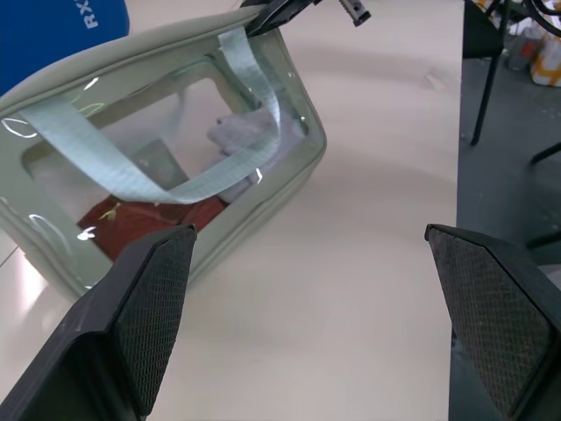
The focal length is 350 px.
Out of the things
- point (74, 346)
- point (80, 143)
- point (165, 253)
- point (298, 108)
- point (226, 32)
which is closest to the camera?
point (74, 346)

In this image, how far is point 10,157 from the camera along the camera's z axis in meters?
0.184

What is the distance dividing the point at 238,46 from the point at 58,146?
0.482 ft

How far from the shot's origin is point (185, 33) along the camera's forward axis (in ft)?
0.720

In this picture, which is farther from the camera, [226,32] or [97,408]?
[226,32]

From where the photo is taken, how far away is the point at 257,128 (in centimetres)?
28.7

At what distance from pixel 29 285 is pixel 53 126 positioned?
0.180 meters

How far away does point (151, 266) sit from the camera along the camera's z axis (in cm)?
7.3

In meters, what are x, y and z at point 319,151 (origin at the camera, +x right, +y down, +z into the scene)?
(0.036, -0.057, 0.321)

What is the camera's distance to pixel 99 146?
0.192 meters

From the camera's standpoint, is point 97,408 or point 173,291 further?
point 173,291

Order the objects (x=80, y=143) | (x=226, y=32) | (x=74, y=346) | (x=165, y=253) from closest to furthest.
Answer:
(x=74, y=346)
(x=165, y=253)
(x=80, y=143)
(x=226, y=32)

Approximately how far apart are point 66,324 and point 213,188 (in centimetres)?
18.7

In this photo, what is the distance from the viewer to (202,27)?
0.746 ft

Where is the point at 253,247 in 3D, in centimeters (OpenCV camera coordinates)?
(-2.3, 3.1, 30.2)

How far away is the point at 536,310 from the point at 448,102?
44.4 centimetres

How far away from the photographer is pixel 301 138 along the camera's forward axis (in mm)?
313

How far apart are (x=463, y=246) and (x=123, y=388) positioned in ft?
0.268

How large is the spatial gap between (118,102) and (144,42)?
5.0cm

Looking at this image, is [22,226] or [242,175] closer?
[22,226]

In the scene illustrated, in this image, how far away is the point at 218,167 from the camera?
25.5 centimetres

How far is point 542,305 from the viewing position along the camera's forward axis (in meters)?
0.061

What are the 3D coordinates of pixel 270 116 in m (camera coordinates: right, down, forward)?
(-0.009, -0.082, 0.293)
